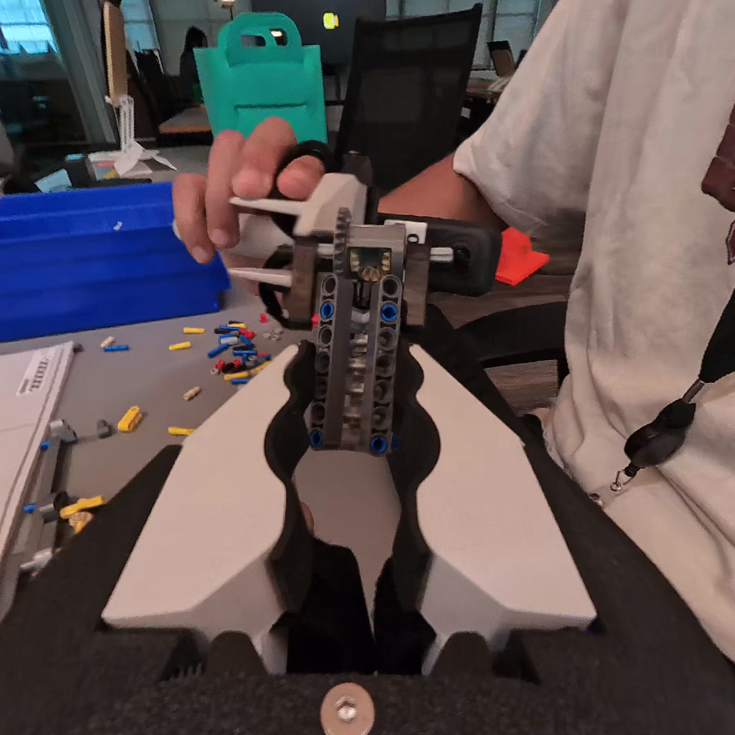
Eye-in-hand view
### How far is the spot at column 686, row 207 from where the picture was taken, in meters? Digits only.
0.27

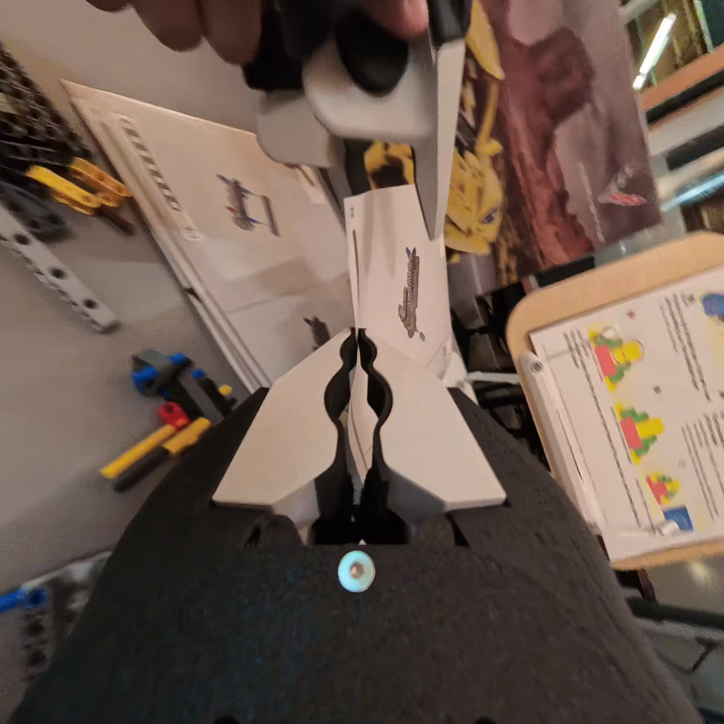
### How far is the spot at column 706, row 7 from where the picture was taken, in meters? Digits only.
2.43

